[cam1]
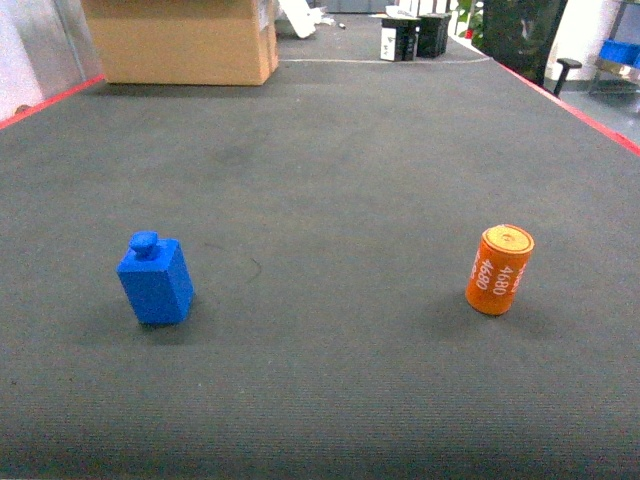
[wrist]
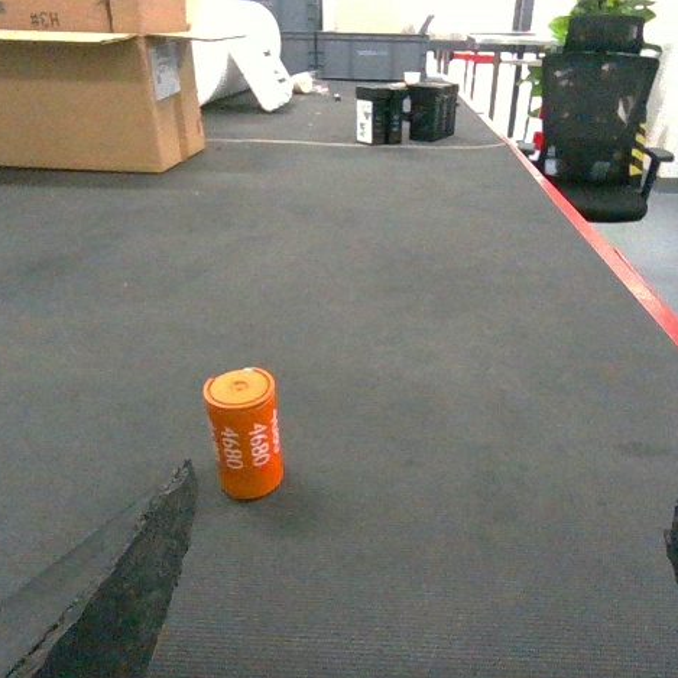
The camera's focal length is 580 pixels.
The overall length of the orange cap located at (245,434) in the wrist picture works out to 4 inches.
